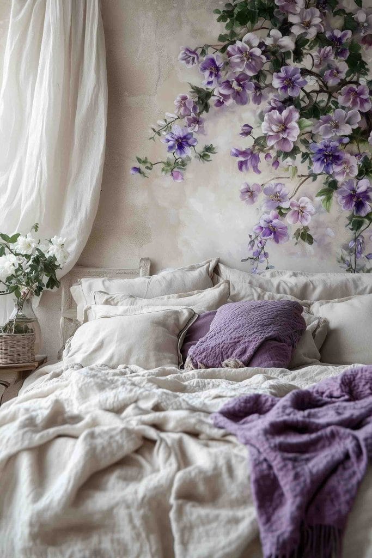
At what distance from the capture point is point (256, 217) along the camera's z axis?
311 cm

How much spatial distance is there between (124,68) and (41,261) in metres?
1.37

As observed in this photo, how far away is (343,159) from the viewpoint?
9.92 feet

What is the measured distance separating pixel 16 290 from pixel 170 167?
3.92ft

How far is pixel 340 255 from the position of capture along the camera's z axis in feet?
10.0

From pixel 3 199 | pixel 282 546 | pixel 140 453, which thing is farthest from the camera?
pixel 3 199

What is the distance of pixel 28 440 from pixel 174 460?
0.34m

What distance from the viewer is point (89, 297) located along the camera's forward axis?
2822 mm

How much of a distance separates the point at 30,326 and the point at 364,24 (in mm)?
2558

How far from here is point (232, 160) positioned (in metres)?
3.12

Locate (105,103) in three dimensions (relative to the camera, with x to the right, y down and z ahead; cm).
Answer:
(-48, -105, 307)

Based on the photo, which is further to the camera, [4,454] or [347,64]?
[347,64]

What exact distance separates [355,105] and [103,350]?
2.04m

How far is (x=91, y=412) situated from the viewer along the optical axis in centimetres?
125

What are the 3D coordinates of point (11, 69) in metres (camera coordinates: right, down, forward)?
(-1.01, -1.21, 2.98)

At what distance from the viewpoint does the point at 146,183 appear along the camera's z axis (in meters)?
3.18

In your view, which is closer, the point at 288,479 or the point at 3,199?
the point at 288,479

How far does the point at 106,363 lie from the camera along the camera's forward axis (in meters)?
2.19

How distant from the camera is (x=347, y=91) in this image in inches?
119

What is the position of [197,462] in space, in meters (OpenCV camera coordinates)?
(0.02, 0.38, 1.07)

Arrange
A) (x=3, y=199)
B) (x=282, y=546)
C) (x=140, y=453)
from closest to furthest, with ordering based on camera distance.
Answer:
(x=282, y=546) < (x=140, y=453) < (x=3, y=199)

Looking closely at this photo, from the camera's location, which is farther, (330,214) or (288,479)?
(330,214)

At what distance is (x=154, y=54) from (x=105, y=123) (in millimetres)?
561
